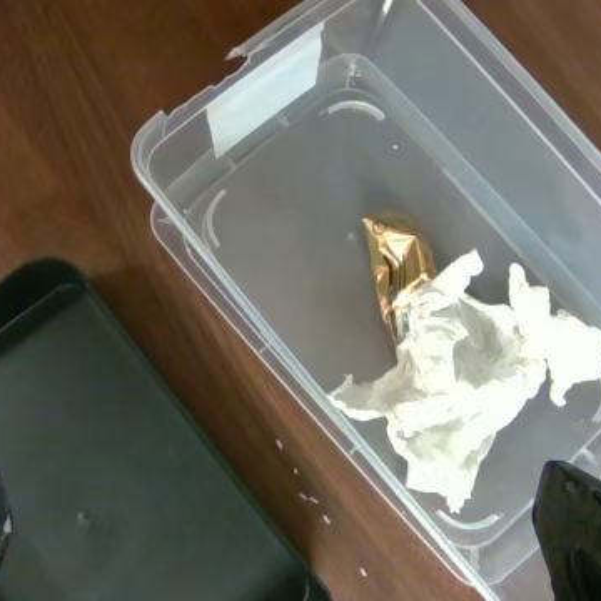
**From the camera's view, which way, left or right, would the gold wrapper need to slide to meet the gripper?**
left

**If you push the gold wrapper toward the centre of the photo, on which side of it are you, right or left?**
right

